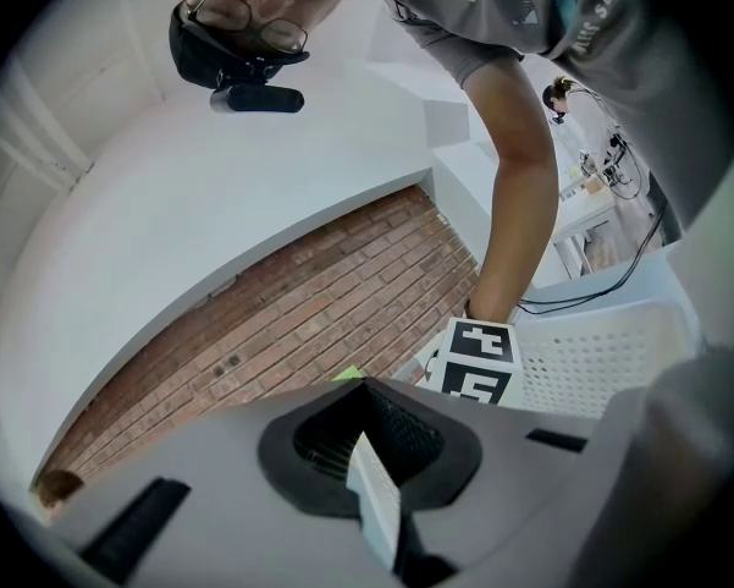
Judging from the image, how far is the spot at (402, 190) from the spot at (485, 164) in inches?
19.3 inches
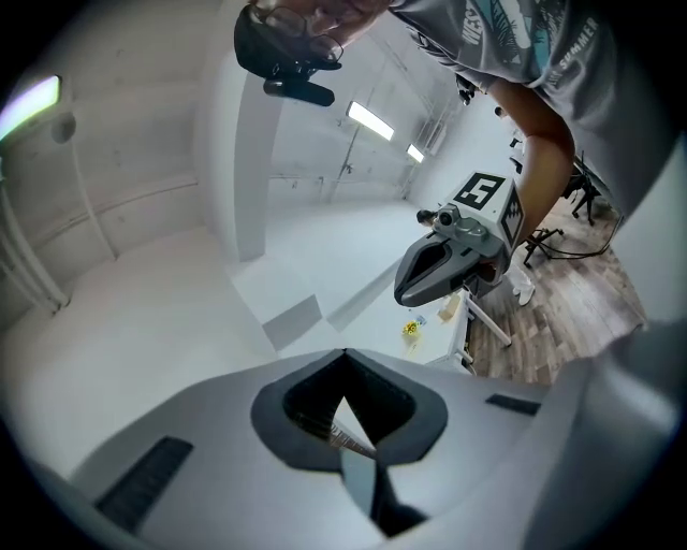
Judging from the image, how far is the spot at (353, 295) from the spot at (412, 348) in inches?
28.9 inches
